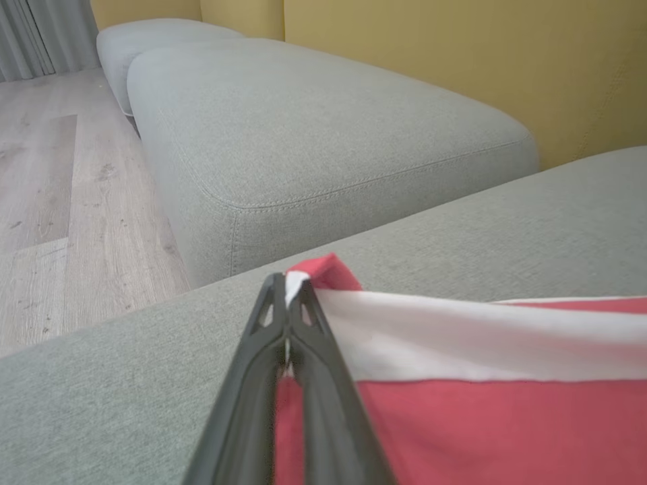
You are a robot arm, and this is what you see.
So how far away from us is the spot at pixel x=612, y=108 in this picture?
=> 54.2 cm
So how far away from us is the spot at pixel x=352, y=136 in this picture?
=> 44.6 cm
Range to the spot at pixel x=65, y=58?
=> 238.4 cm
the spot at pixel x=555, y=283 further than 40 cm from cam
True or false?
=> false
